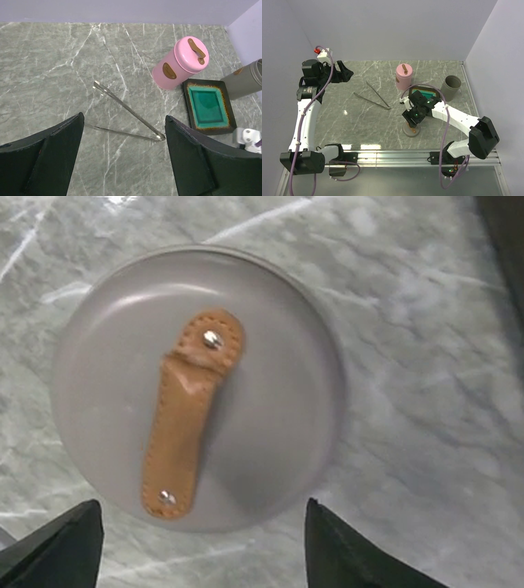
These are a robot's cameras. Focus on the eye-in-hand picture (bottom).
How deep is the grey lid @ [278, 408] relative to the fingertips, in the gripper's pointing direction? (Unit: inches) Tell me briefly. Around 1.8 inches to go.
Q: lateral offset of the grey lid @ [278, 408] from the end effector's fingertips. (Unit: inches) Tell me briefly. Roughly 1.0 inches right for the grey lid @ [278, 408].
